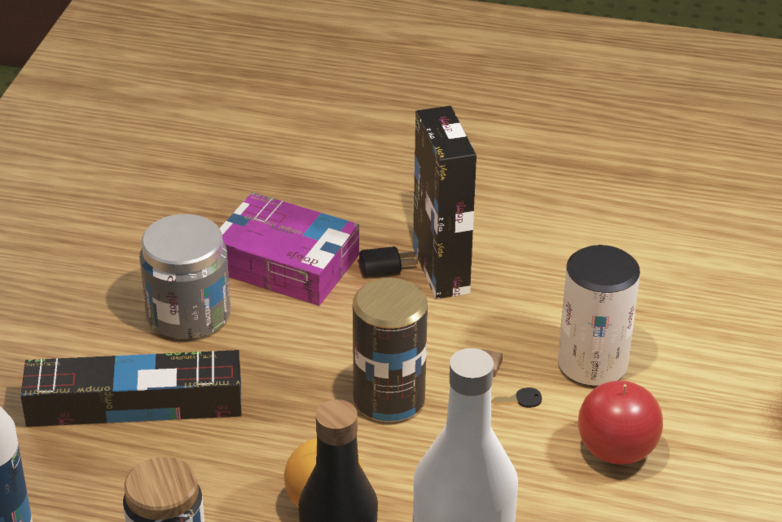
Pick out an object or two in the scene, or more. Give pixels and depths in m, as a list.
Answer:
- jar (185,276): 1.592 m
- can (598,314): 1.537 m

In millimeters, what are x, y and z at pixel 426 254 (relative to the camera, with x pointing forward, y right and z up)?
(1700, 35, 6)

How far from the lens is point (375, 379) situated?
152.3 centimetres

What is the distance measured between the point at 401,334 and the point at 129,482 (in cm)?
27.9

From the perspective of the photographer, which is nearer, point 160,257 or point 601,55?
point 160,257

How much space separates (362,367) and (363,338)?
0.036 metres

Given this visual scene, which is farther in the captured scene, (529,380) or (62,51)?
(62,51)

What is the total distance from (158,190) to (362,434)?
0.426m

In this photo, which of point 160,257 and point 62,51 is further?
point 62,51

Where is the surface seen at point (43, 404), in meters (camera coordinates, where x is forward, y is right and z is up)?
(1.535, -0.310, -0.128)

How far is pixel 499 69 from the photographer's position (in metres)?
2.014

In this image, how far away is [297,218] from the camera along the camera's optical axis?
1724 millimetres

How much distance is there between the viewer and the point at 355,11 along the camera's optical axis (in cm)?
211.3

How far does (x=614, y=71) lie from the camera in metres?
2.013

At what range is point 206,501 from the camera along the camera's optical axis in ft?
4.864

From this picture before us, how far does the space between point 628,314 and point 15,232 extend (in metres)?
0.646

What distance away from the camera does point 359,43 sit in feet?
6.747

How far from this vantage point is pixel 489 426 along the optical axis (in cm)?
120.6
